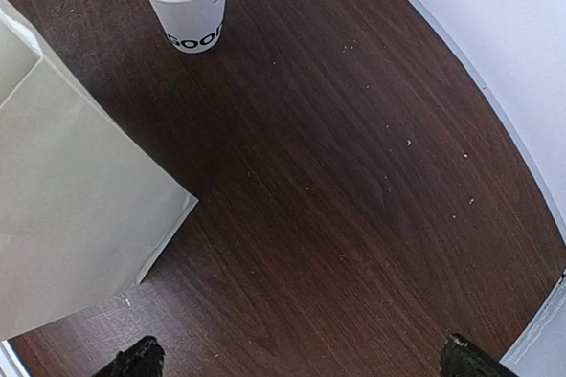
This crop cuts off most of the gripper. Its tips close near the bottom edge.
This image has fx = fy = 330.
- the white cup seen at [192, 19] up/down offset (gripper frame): up by 125 millimeters
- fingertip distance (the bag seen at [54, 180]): 98 millimeters
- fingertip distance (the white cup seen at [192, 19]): 296 millimeters
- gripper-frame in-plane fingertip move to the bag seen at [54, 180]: left by 80 millimeters, then up by 55 millimeters
